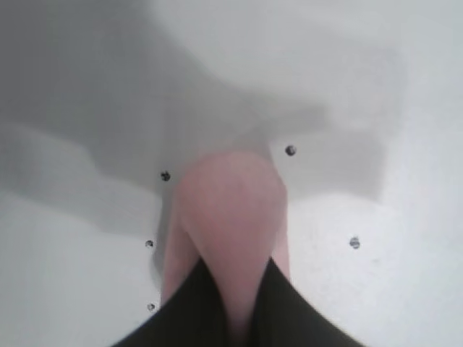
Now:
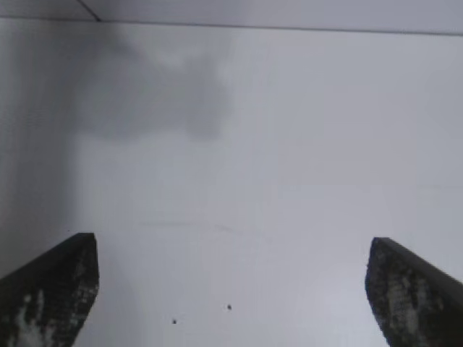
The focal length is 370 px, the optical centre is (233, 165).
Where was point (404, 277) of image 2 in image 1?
on the gripper
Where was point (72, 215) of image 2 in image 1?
out of view
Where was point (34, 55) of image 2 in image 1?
out of view
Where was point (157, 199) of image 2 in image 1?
out of view
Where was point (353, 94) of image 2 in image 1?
out of view
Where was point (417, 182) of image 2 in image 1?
out of view
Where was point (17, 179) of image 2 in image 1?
out of view
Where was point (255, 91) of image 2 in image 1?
out of view
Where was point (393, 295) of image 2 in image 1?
on the gripper
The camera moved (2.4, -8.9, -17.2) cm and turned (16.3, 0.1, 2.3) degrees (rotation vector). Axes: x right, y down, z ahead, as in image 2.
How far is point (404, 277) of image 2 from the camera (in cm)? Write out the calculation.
Same point in image 1: it moves with the camera, so can't triangulate
Depth ≈ 10.0 cm
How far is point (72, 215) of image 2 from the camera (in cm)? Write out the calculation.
Same point in image 1: out of view, so can't triangulate
Depth ≈ 32.0 cm
